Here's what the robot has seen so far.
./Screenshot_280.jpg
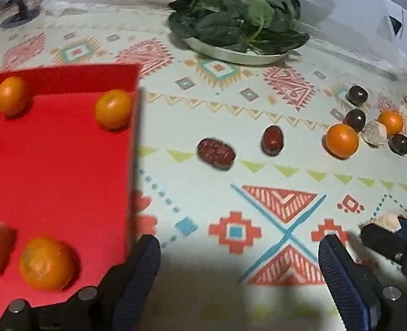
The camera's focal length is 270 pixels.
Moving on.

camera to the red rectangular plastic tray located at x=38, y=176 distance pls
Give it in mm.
183mm
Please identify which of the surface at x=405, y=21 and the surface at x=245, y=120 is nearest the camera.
The surface at x=245, y=120
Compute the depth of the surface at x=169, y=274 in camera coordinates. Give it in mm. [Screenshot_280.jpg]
160mm
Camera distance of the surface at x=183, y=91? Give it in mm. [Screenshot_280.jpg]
274mm
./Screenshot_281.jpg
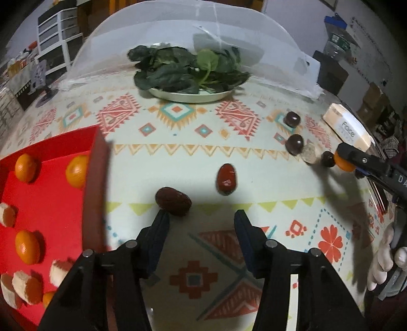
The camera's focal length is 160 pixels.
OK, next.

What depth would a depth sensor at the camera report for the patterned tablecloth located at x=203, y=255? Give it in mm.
116mm
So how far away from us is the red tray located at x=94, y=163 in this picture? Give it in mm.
118mm
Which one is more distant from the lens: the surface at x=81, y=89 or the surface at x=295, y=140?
The surface at x=81, y=89
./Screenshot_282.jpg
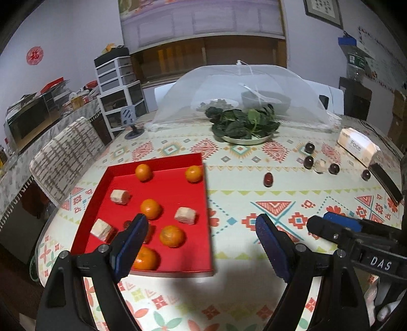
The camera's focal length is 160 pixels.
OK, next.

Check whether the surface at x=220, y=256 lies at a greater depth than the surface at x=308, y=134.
Nope
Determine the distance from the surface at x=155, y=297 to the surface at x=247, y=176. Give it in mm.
272mm
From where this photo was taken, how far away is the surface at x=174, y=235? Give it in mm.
199mm
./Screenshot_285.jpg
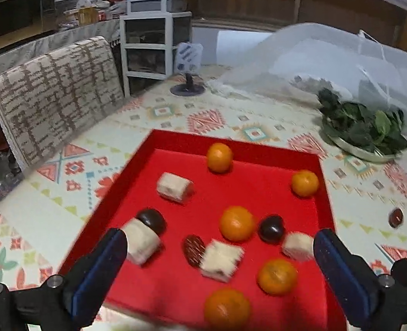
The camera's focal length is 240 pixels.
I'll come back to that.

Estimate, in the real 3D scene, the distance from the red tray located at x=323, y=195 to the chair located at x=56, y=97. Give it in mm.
615mm
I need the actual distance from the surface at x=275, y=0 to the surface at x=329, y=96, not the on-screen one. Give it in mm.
1301mm
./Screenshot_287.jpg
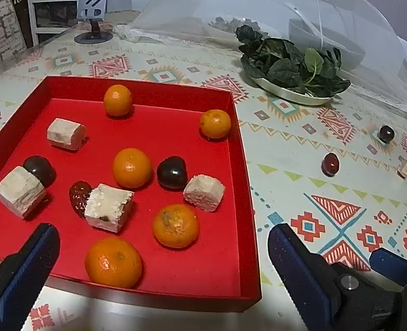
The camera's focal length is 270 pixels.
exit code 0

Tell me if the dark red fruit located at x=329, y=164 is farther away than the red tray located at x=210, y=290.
Yep
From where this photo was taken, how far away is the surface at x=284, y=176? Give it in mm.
276mm
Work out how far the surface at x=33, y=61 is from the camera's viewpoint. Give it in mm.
378mm
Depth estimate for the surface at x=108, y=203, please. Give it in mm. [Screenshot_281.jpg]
126mm
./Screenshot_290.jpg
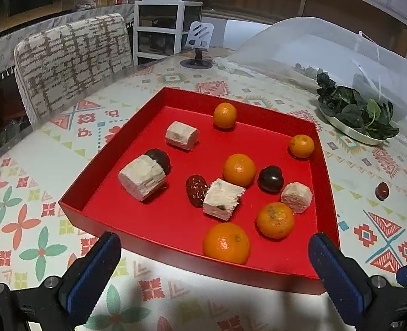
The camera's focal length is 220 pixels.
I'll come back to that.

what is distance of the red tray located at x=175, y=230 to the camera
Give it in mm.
189mm
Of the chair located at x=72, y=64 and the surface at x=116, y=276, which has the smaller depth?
The surface at x=116, y=276
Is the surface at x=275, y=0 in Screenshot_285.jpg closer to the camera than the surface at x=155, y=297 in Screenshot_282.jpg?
Nope
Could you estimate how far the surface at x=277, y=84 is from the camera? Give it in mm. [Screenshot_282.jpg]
465mm
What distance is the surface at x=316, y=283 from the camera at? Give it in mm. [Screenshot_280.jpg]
167mm
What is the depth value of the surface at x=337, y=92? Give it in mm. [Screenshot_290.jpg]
374mm
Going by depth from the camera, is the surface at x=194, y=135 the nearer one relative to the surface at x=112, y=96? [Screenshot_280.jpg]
Nope
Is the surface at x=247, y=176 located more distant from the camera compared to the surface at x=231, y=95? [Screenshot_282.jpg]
Nope
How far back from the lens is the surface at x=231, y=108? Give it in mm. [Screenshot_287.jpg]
296mm
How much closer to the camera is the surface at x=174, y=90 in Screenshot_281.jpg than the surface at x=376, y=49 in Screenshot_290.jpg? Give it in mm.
202mm
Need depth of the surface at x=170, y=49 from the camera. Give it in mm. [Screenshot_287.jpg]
470mm
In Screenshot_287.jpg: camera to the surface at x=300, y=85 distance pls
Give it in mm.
382mm
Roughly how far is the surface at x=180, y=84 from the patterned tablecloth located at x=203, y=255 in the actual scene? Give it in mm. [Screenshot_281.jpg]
209mm
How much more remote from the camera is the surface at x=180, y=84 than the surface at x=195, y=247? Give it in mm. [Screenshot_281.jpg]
76mm
